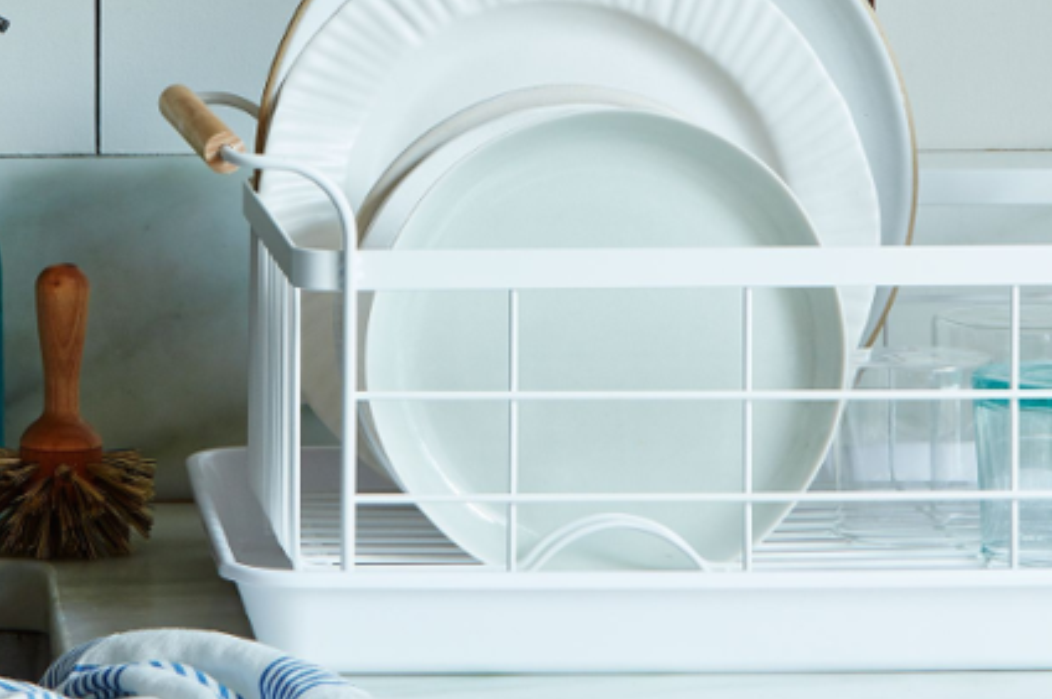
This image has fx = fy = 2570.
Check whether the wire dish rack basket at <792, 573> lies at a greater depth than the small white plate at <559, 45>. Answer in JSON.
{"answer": false}

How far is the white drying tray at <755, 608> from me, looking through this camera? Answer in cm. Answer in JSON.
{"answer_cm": 99.3}

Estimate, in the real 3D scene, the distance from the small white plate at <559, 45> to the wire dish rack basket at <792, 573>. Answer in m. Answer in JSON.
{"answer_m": 0.279}

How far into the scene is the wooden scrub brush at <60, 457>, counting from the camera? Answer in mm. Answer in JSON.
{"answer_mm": 1145}

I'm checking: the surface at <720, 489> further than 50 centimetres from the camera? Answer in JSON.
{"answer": true}

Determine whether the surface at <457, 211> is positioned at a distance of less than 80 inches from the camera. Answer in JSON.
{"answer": true}

